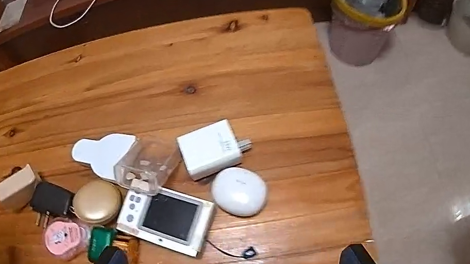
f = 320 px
Suppose the camera sits at the origin with axes x right, y down, z forward. Where, in mm, is the white charger? (-24, -14, 310)
How is the black plug adapter positioned relative to the camera? Give its x, y, z in mm, where the axes are x right, y down, z forward. (-201, 40, 306)
